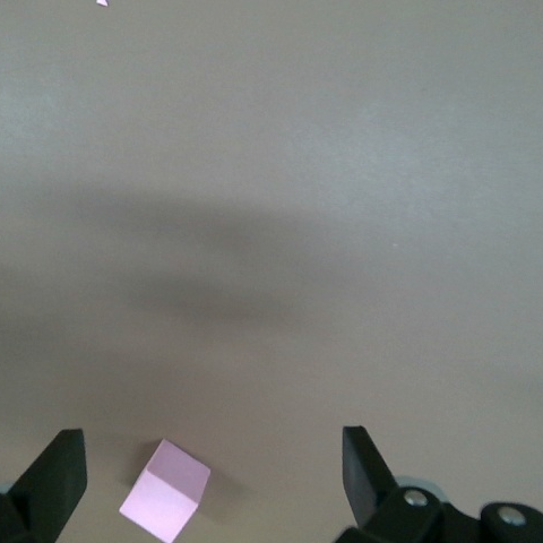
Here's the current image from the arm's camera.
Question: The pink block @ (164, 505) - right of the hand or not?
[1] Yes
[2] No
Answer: 2

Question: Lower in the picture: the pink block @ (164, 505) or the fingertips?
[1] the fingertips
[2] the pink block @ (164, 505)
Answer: 2

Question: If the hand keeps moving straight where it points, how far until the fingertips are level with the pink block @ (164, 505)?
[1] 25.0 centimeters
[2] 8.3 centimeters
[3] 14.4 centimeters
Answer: 1

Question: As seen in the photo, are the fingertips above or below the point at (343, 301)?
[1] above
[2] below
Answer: 2

